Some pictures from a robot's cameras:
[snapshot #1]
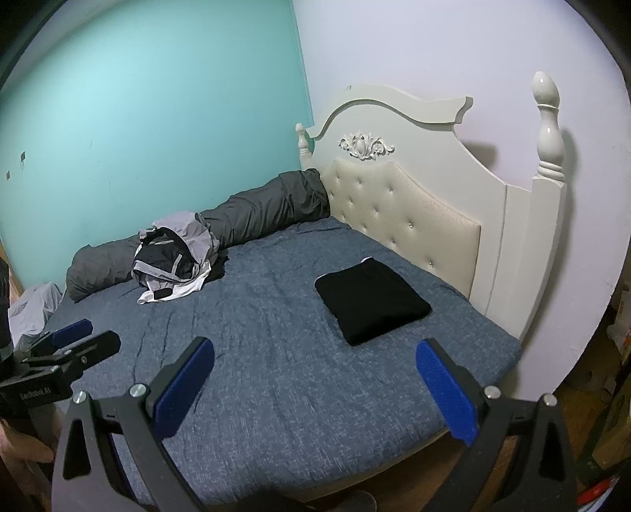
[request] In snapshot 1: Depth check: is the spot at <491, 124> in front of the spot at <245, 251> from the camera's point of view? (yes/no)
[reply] Yes.
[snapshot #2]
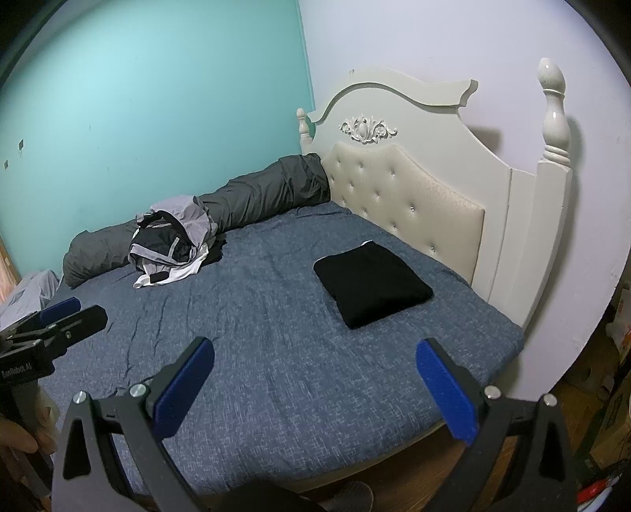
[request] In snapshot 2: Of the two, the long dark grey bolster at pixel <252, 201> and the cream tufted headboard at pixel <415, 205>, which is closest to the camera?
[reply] The cream tufted headboard.
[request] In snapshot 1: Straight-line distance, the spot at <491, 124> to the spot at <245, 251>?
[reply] Around 1.095 meters.
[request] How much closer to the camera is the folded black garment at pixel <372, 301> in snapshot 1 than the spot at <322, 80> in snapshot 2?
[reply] 0.423 meters.
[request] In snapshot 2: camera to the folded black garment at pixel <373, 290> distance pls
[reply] Around 0.564 meters.
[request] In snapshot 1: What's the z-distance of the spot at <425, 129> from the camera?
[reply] Around 0.505 meters.
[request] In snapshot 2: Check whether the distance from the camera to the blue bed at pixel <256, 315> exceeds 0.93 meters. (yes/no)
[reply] No.
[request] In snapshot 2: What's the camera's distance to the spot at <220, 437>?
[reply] Around 0.345 meters.
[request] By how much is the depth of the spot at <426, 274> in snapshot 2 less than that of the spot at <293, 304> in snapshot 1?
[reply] 0.133 meters.
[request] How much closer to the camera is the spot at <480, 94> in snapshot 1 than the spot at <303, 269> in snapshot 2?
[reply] 0.426 meters.
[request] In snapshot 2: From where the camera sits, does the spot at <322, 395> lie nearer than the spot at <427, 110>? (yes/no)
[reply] Yes.
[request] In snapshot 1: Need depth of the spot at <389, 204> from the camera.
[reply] Around 0.770 meters.
